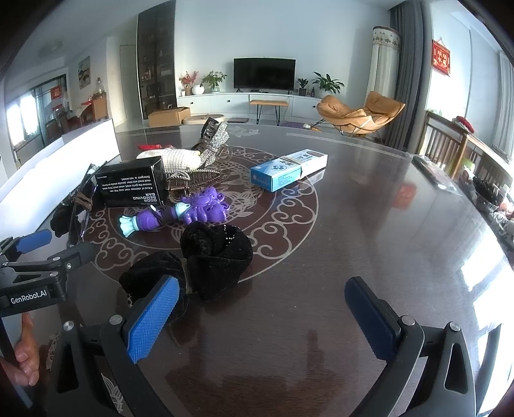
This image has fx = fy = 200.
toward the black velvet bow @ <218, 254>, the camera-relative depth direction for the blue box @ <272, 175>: closer
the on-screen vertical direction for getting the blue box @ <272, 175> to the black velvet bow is down
